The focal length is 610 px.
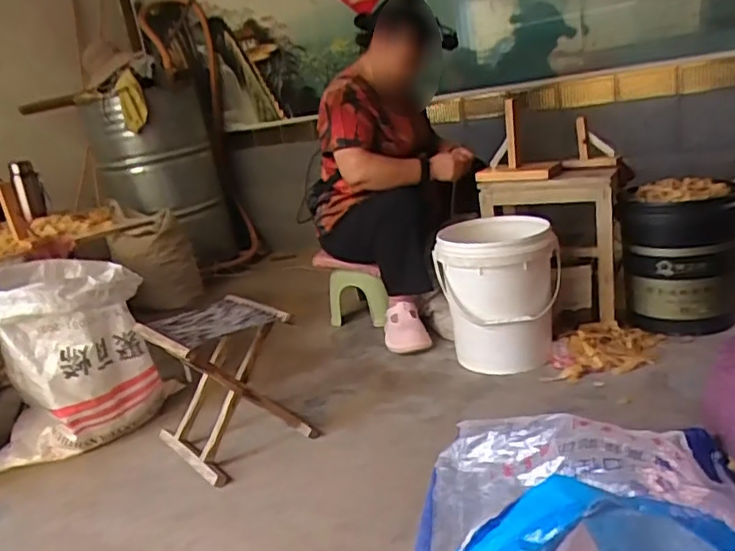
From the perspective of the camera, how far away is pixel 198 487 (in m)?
1.24

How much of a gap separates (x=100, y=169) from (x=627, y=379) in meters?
2.27

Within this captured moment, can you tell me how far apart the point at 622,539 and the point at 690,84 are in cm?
204.2

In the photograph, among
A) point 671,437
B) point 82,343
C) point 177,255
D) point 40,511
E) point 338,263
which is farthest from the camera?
point 177,255

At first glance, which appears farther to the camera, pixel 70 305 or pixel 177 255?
pixel 177 255

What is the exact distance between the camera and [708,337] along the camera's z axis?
154.9cm

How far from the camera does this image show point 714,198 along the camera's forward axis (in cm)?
153.3

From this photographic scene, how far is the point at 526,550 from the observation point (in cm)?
46.5

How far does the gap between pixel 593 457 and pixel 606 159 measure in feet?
3.33

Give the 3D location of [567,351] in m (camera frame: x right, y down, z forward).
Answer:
(0.496, 0.188, 1.515)

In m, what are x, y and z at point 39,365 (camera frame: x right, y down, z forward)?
(-0.740, 0.203, 1.378)

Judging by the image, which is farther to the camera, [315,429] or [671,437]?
[315,429]

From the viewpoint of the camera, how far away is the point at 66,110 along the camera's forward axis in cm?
253.6

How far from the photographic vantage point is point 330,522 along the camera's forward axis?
3.511 feet

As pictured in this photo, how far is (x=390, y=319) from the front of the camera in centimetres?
180.7

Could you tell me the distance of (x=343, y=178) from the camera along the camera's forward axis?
168.5 centimetres

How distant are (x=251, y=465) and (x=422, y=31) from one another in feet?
4.44

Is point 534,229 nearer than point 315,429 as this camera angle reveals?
No

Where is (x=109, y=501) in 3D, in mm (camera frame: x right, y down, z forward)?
(-536, 469, 1268)

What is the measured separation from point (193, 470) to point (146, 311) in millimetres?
1343

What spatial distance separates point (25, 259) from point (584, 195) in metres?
1.41

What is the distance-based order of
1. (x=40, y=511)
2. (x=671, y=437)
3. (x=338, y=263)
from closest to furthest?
(x=671, y=437), (x=40, y=511), (x=338, y=263)

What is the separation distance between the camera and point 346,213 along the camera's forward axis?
1750mm
